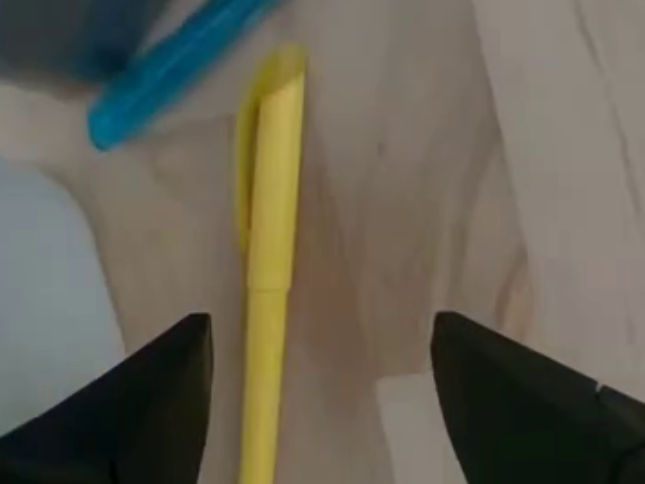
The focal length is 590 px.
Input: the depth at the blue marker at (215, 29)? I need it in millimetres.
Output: It's roughly 149 millimetres from the lens.
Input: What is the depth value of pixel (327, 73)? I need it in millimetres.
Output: 157 millimetres from the camera.
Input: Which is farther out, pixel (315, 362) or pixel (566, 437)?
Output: Pixel (315, 362) is more distant.
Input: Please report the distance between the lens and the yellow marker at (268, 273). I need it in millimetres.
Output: Looks like 150 millimetres.
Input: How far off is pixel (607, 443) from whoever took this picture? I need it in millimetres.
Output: 64 millimetres, roughly.
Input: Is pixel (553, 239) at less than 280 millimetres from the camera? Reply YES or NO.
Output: YES.
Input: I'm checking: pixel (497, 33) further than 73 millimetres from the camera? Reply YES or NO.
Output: YES.
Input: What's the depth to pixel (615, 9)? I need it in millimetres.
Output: Approximately 157 millimetres.
